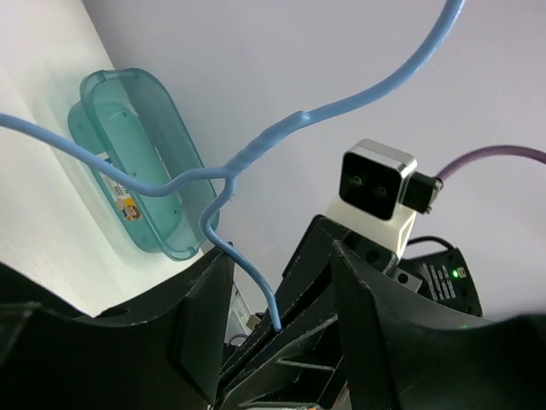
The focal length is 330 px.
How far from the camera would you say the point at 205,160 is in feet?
2.59

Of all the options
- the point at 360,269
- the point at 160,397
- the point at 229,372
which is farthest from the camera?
the point at 229,372

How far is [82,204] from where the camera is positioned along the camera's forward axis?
1.789 feet

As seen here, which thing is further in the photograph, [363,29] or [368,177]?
[363,29]

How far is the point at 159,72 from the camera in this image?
73.6cm

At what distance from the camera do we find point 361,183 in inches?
8.51

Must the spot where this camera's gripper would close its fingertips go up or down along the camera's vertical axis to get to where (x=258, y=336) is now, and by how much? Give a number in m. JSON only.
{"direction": "down", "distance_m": 0.045}

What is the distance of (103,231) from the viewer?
0.57 metres

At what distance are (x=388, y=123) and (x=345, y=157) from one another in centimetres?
50.6

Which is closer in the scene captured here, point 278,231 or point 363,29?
point 363,29

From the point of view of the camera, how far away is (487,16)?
1.849ft

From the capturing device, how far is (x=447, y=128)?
2.120 ft

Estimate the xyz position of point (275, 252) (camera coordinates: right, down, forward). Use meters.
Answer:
(-0.004, 0.119, 0.848)

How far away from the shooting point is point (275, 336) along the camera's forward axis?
0.16 meters

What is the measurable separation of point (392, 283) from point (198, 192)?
73.1 centimetres

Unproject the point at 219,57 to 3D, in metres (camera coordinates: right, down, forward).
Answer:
(-0.121, -0.310, 0.697)

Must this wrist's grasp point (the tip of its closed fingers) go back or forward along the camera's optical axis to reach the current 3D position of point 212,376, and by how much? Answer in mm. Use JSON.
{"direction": "back", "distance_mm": 43}

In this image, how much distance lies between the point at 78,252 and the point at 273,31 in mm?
535

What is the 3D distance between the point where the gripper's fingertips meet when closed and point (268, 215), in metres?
0.66

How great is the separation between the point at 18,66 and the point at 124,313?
61.6 centimetres

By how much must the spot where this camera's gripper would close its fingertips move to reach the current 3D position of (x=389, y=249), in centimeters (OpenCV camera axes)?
(6.5, 0.7, 4.5)

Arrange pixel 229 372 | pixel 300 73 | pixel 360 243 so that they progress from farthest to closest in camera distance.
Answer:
pixel 300 73 → pixel 360 243 → pixel 229 372

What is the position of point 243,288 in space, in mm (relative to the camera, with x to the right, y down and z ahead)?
(-94, 230, 929)

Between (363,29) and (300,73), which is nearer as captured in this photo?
(363,29)

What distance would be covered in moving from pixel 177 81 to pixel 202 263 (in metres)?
0.71

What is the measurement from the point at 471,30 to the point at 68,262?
76.7 cm

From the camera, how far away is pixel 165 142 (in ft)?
2.48
